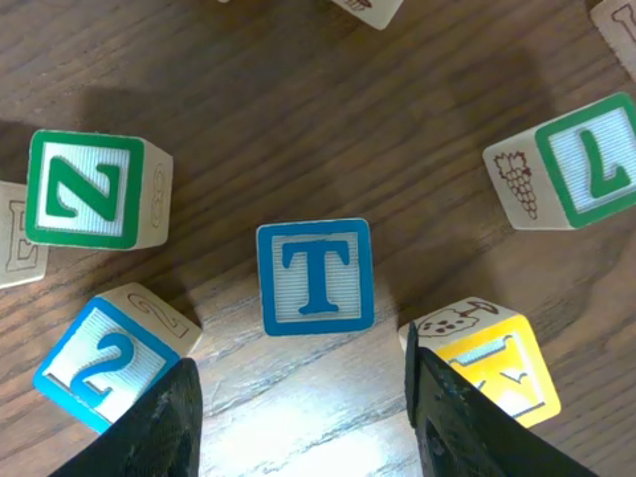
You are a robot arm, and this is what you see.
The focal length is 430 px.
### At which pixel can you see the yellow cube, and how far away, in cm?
<492, 361>, 12 cm

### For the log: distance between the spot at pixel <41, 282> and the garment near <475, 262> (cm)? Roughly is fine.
I can't tell, because I don't see any garment.

